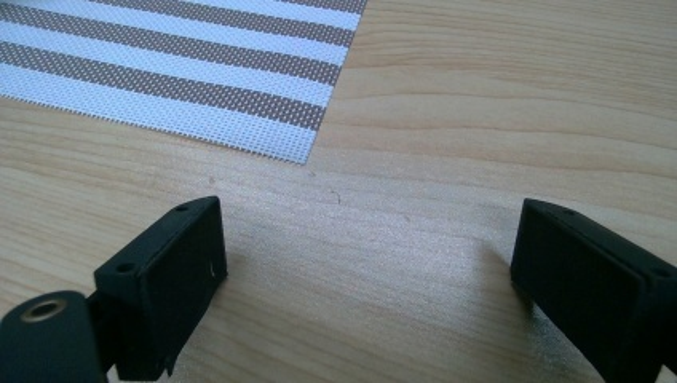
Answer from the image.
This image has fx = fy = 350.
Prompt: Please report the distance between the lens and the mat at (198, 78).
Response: The camera is 13.6 centimeters from the mat at (198, 78).

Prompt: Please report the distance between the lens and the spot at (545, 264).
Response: The camera is 7.4 centimeters from the spot at (545, 264).

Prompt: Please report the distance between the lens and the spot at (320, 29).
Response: The camera is 15.0 centimeters from the spot at (320, 29).

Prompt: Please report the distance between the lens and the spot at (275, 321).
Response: The camera is 9.4 centimeters from the spot at (275, 321).

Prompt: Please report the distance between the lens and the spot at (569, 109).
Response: The camera is 12.9 centimeters from the spot at (569, 109).

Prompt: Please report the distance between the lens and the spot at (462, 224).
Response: The camera is 10.7 centimeters from the spot at (462, 224).

